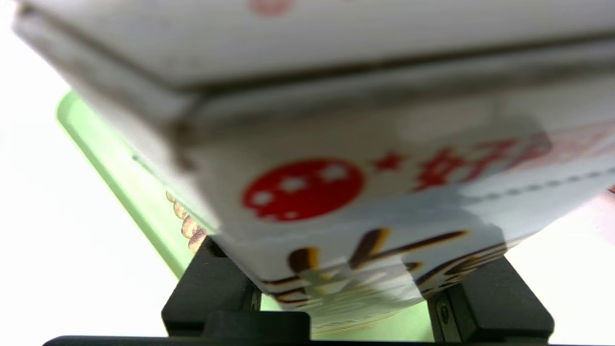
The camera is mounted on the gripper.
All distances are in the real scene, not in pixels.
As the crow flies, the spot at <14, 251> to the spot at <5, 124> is 147mm.
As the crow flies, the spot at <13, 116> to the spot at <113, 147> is 123mm.
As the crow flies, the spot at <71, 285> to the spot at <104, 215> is 56mm.
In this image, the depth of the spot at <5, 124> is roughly 307mm.
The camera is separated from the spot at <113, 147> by 287mm.
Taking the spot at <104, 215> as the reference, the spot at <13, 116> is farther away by 57mm.
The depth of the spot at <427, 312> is 209mm.
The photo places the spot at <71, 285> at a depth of 226mm.
